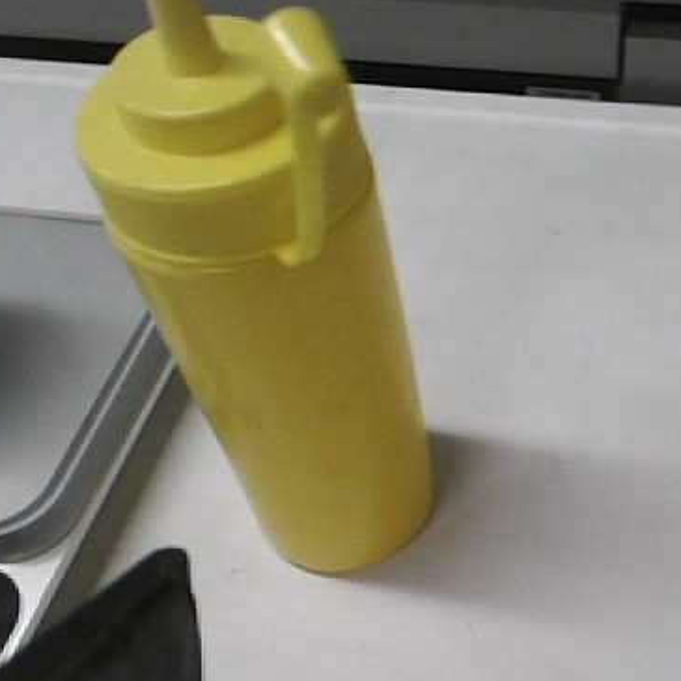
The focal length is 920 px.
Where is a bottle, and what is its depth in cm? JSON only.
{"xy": [217, 133], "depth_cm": 18.5}
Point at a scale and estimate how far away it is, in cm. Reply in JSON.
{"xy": [30, 435], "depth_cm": 30.4}
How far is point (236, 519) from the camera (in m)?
0.322
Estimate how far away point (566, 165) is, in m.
0.439
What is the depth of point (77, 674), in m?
0.083
